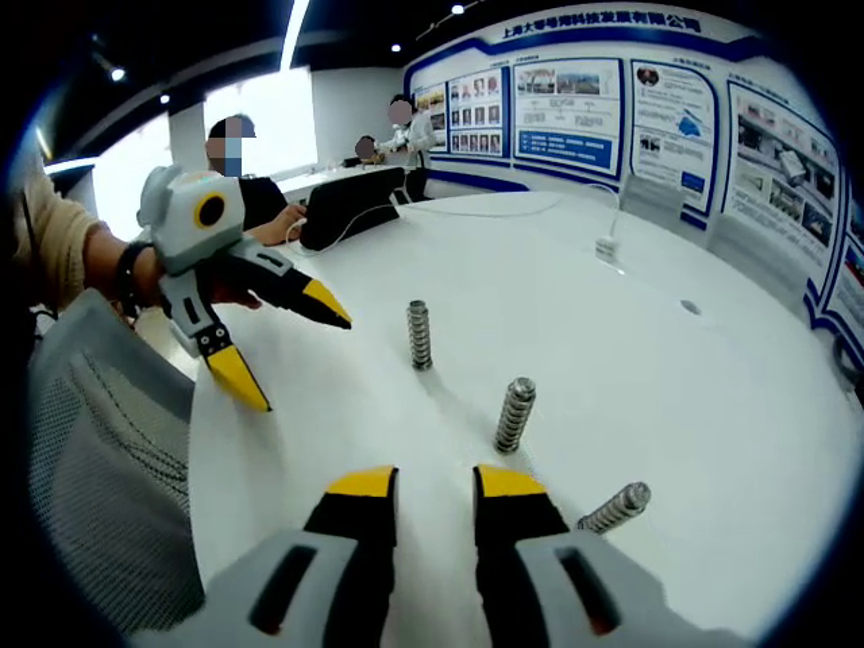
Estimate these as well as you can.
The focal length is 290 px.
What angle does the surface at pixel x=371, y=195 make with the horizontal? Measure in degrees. Around 65 degrees.
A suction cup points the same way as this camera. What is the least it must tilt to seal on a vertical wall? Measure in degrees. Around 36 degrees.
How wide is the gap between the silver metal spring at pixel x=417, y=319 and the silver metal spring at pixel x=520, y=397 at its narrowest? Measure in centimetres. Around 8 centimetres.
